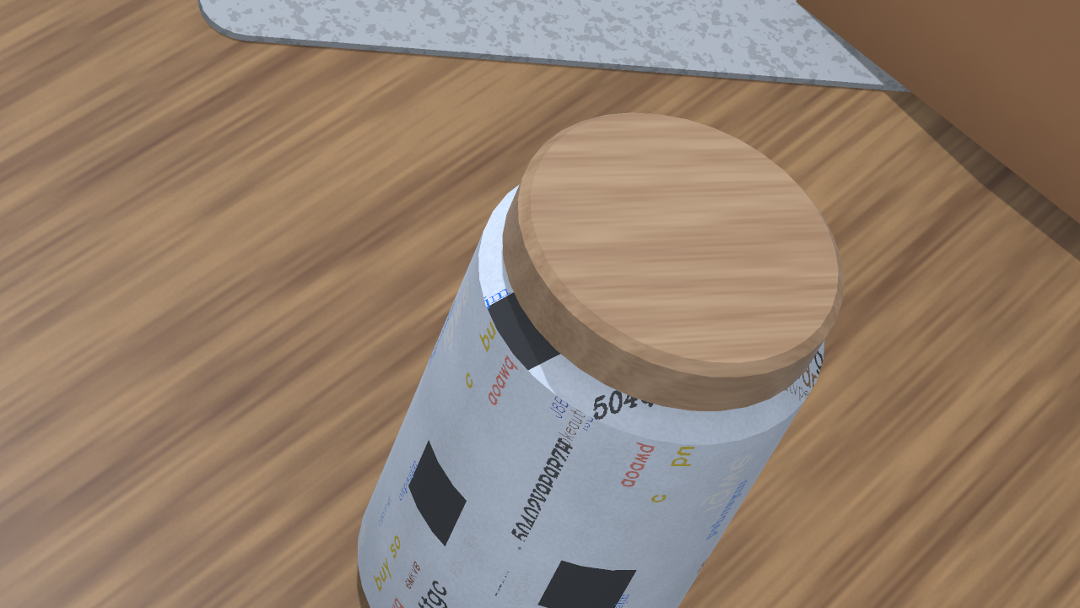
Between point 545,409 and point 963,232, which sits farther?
point 963,232

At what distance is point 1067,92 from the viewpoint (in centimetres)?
71.4

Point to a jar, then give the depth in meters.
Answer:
(606,376), 0.482 meters

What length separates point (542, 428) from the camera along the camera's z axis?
495mm

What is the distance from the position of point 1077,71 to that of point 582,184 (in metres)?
0.259

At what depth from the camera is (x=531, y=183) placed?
1.620 feet

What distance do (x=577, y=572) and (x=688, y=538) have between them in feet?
0.080

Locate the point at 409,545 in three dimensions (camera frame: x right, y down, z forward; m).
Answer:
(-0.029, 0.053, 0.546)

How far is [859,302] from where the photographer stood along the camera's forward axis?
0.688m

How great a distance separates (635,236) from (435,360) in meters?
0.060

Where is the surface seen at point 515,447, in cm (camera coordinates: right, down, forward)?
(-0.5, 2.9, 50.3)

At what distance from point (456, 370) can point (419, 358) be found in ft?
0.383

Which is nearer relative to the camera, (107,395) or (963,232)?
(107,395)

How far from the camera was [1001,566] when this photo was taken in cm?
64.2

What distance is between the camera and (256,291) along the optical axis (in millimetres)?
627

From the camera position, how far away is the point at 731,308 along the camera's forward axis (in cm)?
48.8

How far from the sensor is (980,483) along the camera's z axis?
25.92 inches

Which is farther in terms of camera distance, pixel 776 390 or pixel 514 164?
pixel 514 164
